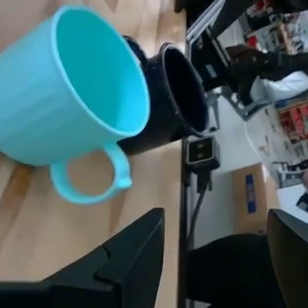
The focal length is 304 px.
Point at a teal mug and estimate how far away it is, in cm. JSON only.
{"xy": [71, 94], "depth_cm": 16.3}
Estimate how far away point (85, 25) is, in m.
0.201
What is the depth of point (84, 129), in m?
0.178
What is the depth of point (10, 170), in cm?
21.9
